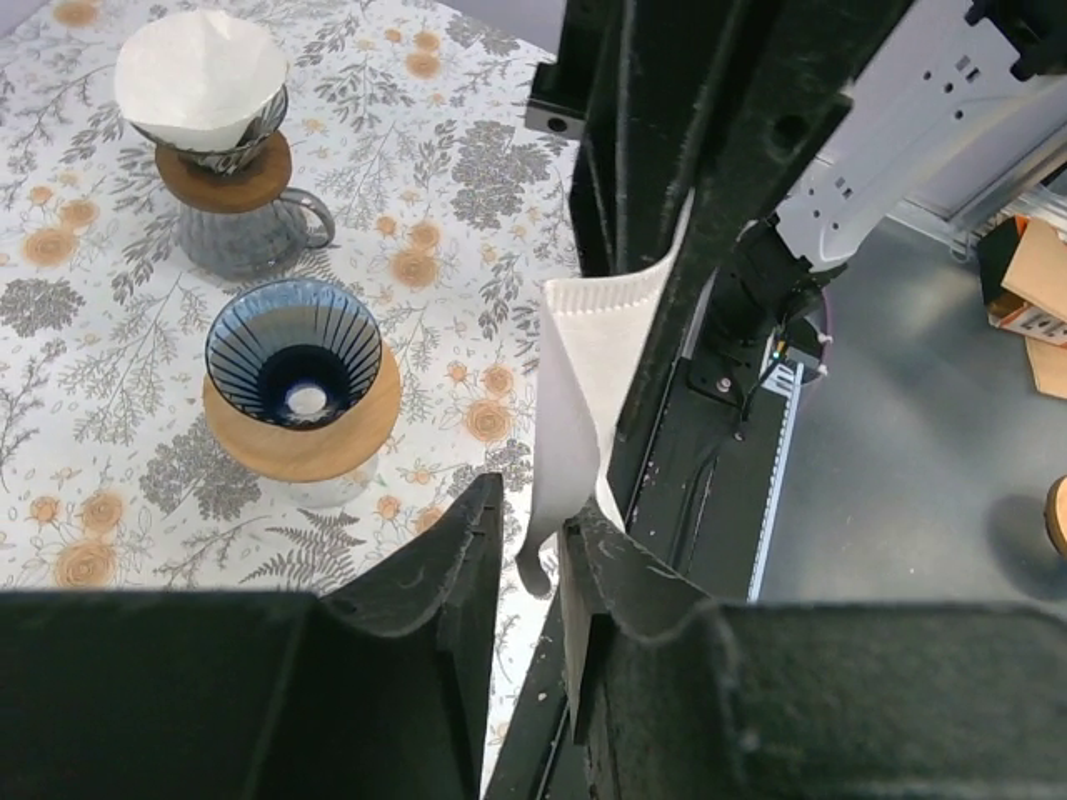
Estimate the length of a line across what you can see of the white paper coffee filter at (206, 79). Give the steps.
Real span ~ 9.6 cm
Opposite edges: (131, 38), (259, 109)
Apparent span = sqrt((259 - 131)**2 + (109 - 38)**2) = 146 px
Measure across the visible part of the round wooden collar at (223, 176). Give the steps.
Real span ~ 9.4 cm
Opposite edges: (165, 184), (290, 168)
Apparent span = sqrt((290 - 165)**2 + (184 - 168)**2) = 126 px
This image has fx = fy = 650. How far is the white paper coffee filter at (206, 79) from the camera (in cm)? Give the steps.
Depth = focal length * real span / apparent span = 650 * 9.6 / 146 = 42.7 cm
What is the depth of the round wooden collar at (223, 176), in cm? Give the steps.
Depth = focal length * real span / apparent span = 650 * 9.4 / 126 = 48.5 cm
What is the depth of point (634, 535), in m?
0.572
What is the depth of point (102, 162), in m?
0.608
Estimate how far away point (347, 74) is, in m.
0.716
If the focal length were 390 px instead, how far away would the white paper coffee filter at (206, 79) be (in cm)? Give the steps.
Depth = focal length * real span / apparent span = 390 * 9.6 / 146 = 25.6 cm
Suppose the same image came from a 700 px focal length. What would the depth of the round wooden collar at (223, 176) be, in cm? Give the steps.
Depth = focal length * real span / apparent span = 700 * 9.4 / 126 = 52.2 cm
